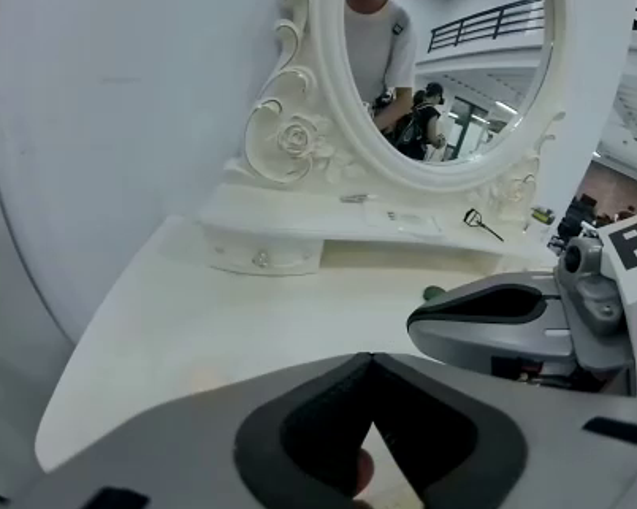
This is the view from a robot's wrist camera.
Looking at point [579, 167] and point [458, 327], the one further back is point [579, 167].
Subtracting the depth of point [260, 224] from that of point [460, 219] gives 13.0 cm.
Between point [276, 378] and point [260, 224], the distance is 25.7 cm.
Seen from the camera, point [335, 218] lies at a depth of 36.8 cm.
The segment joining point [460, 219] and point [579, 167] has a length of 45.9 cm.
